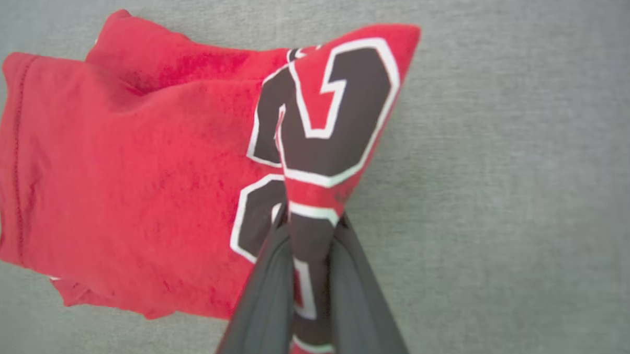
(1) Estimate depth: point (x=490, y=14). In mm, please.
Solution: 140 mm
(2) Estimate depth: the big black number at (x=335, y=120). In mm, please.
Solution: 70 mm
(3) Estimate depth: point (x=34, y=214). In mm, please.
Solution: 133 mm
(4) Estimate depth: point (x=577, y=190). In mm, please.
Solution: 127 mm
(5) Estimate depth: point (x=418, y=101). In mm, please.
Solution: 141 mm
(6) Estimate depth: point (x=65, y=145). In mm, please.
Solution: 124 mm
